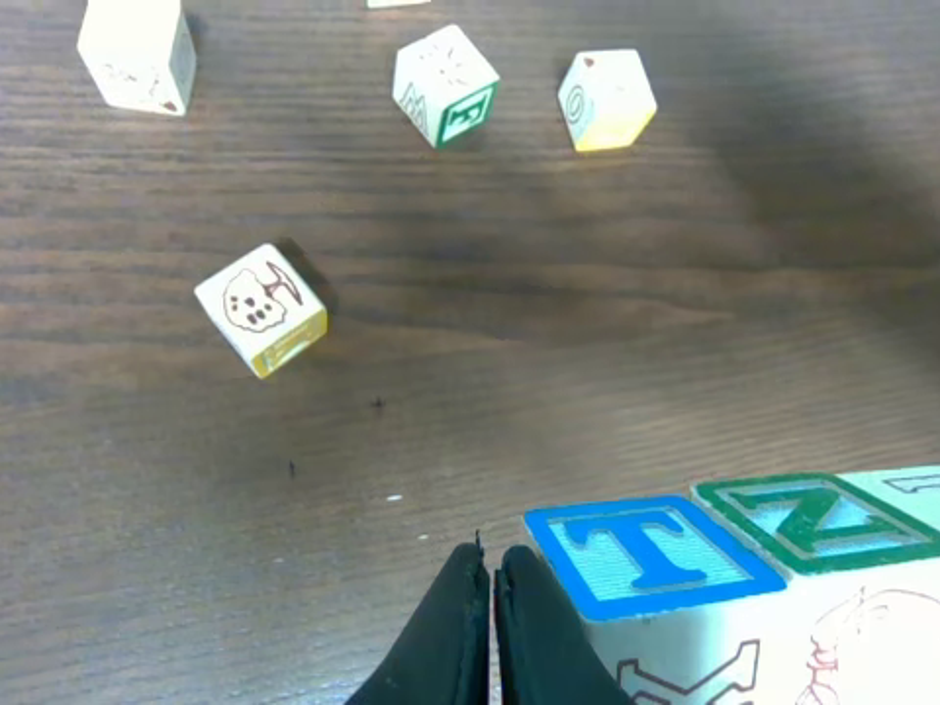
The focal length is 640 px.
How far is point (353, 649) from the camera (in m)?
0.215
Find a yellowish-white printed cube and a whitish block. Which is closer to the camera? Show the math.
Yellowish-white printed cube: pixel (608, 104), depth: about 26.5 cm
Whitish block: pixel (265, 310), depth: about 21.0 cm
Comparison: 21.0 < 26.5
Closer: whitish block
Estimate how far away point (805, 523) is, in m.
0.097
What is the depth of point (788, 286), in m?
0.297
